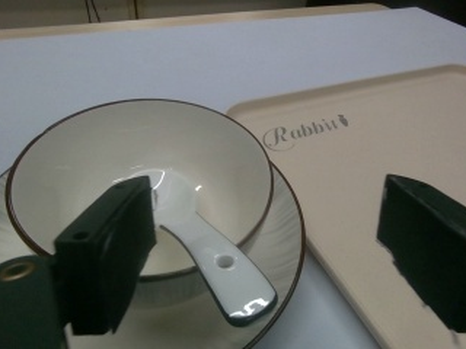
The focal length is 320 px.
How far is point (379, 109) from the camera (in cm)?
33.6
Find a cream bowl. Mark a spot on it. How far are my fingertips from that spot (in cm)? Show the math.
Where the fingertips would meet: pixel (264, 192), depth ≈ 11.2 cm
Cream bowl: pixel (125, 140), depth ≈ 18.2 cm
Forward = object depth − fingertip depth = 18.2 − 11.2 = 7.0 cm
Right of the fingertips ≈ -7.4 cm
Down from the fingertips ≈ -2.6 cm
Total distance = √(forward² + right² + down²) = √(7.0² + (-7.4)² + (-2.6)²) = 10.5 cm
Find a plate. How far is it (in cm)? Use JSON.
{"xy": [182, 325], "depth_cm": 16.0}
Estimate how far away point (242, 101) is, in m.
0.30
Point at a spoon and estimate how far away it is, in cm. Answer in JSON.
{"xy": [239, 285], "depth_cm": 10.1}
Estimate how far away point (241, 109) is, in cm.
30.0
